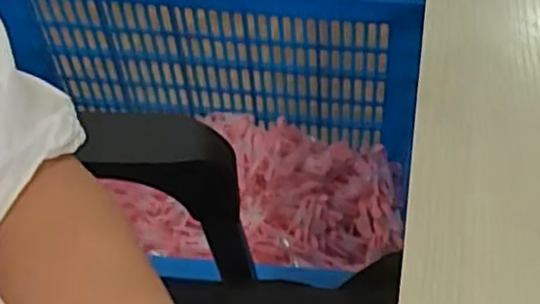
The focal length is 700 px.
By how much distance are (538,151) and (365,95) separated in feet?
2.543

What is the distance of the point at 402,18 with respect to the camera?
0.963 metres

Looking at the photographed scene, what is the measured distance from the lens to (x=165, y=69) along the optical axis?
1144 mm

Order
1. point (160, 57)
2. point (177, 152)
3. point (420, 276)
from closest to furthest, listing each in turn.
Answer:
point (420, 276), point (177, 152), point (160, 57)

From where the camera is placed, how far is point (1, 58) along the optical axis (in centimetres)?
32.0

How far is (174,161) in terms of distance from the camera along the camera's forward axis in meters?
0.514

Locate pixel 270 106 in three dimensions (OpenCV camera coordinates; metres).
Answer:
(0.003, -0.075, 1.170)

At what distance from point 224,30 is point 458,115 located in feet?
2.427

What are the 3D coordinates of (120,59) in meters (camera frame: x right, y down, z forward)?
(-0.231, -0.146, 1.145)

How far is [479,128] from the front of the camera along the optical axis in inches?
13.70

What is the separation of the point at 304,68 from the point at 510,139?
2.476 ft

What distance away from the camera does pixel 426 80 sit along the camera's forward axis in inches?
14.11

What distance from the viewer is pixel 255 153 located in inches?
42.94

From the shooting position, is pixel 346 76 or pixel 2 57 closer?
pixel 2 57

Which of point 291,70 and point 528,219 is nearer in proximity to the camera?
point 528,219

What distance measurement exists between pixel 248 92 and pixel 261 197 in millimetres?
192

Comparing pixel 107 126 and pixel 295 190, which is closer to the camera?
pixel 107 126

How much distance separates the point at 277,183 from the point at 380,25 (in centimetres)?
27.8

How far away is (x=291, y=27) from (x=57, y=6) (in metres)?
0.337

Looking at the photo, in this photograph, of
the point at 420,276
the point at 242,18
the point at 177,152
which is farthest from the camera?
the point at 242,18

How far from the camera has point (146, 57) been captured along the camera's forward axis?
113.5cm

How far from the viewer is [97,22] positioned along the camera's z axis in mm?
1077

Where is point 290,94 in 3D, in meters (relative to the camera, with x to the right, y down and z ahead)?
(0.035, -0.094, 1.142)
